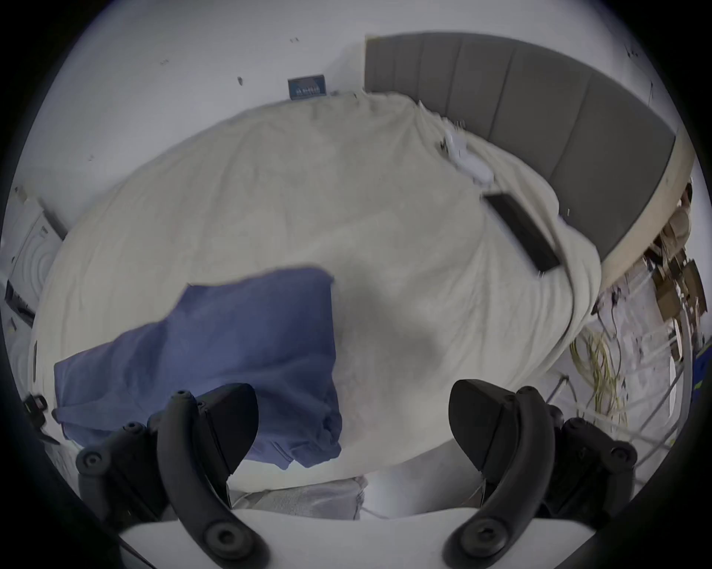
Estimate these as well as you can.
Pixel (215, 223) sits twenty-two centimetres from the camera.
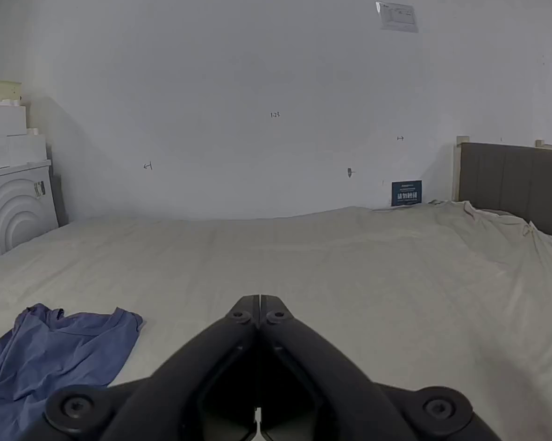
Pixel (389, 68) sits one hundred six centimetres from the camera.
